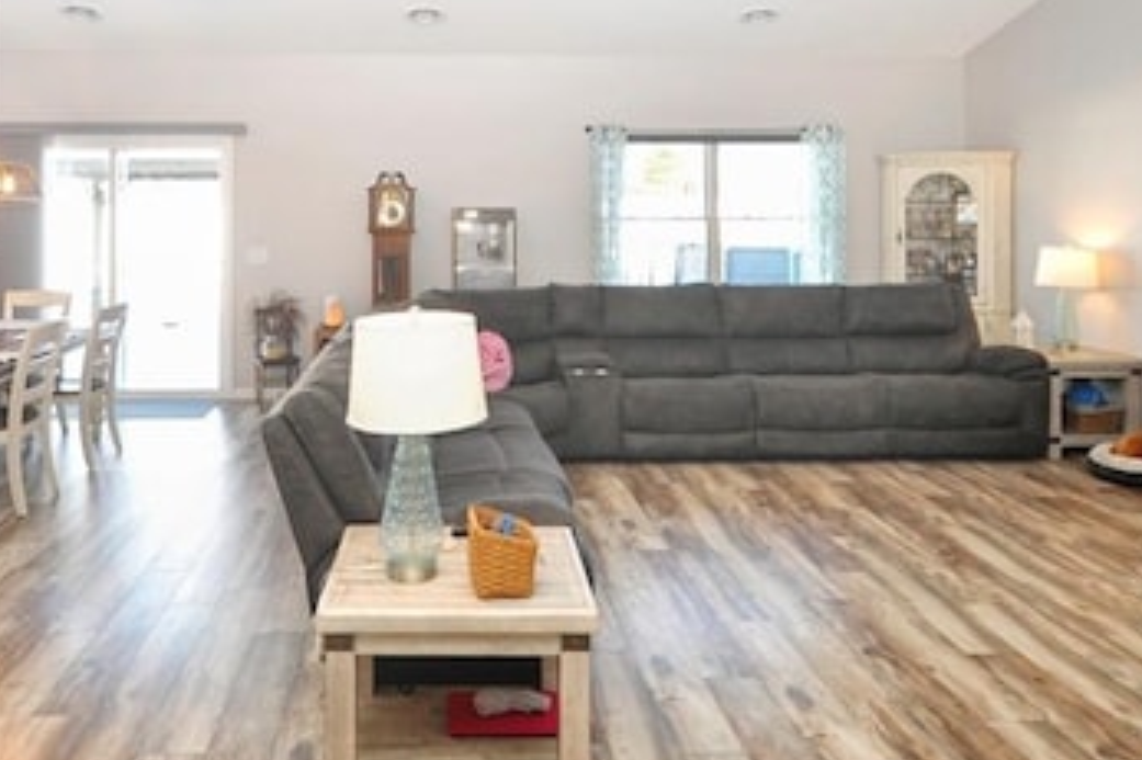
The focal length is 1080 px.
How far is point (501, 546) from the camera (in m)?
2.238
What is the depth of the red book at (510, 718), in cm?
253.3
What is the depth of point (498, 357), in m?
5.141
